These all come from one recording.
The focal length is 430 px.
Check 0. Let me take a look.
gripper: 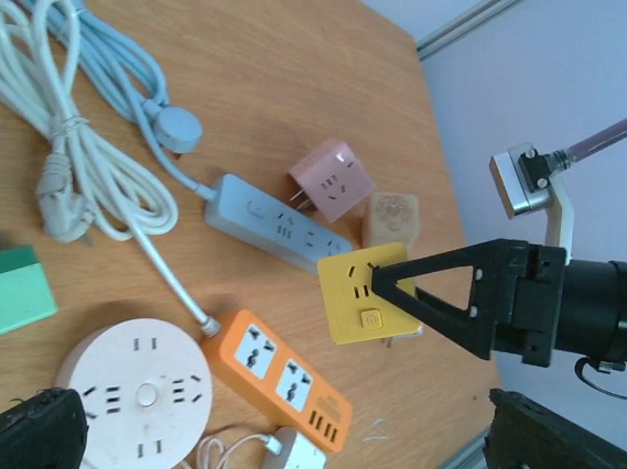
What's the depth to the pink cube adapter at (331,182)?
42.2 cm.
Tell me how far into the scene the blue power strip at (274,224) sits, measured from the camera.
39.8 cm.
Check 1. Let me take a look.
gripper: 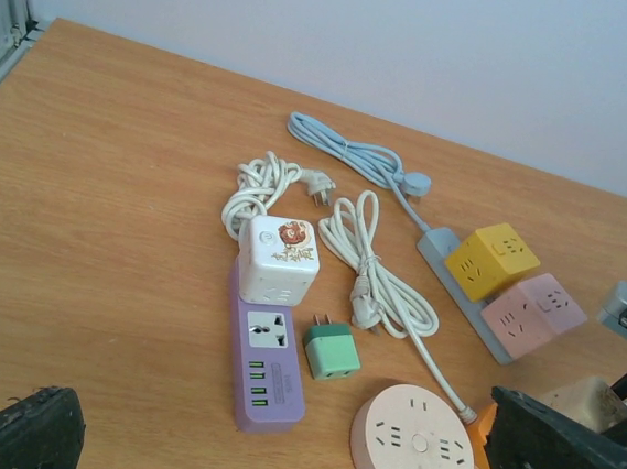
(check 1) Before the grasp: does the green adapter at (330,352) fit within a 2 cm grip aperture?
No.
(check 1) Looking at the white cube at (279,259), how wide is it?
6.6 cm.
